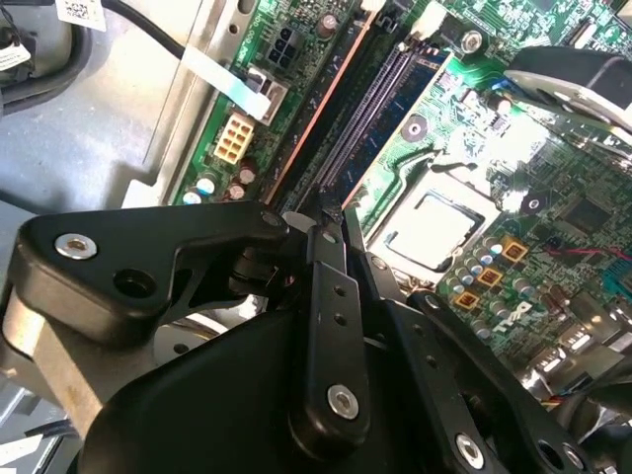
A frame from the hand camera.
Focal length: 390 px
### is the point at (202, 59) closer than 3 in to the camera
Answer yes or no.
No.

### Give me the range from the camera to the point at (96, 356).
Around 65 mm.

